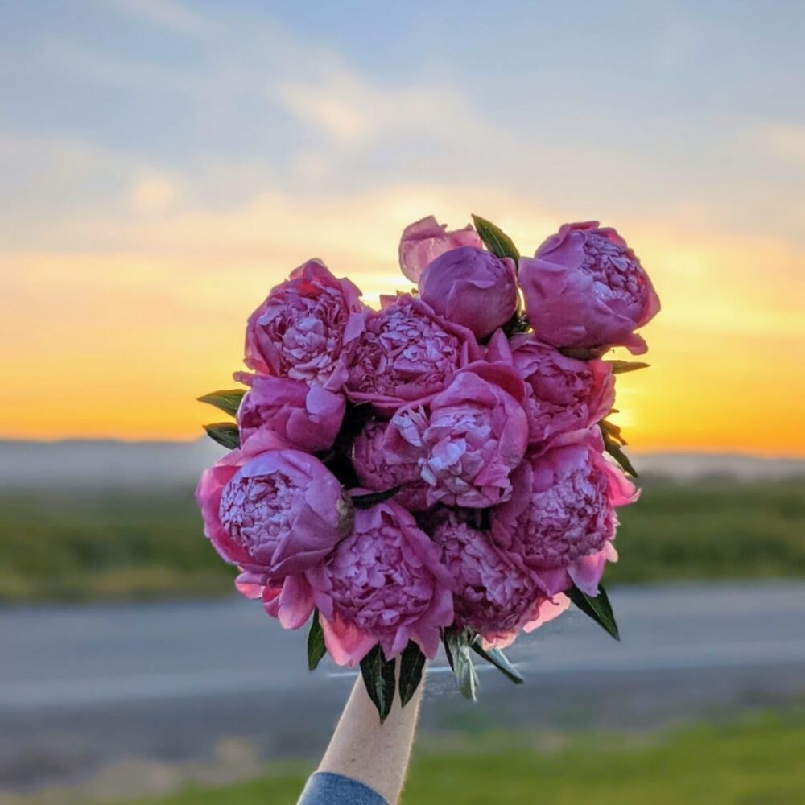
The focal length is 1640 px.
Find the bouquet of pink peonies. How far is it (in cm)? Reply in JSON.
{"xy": [430, 450], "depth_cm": 106.2}
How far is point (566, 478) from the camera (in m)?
1.08
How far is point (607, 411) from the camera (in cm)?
113.8
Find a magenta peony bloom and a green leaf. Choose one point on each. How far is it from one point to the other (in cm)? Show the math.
Magenta peony bloom: pixel (564, 512), depth ≈ 108.2 cm
Green leaf: pixel (379, 680), depth ≈ 114.0 cm
Difference in the image plane ≈ 17.2 cm
Depth difference = 114.0 - 108.2 = 5.8 cm
Total distance = √(difference in the image plane² + depth difference²) = √(17.2² + 5.8²) = 18.2 cm
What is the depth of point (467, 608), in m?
1.11
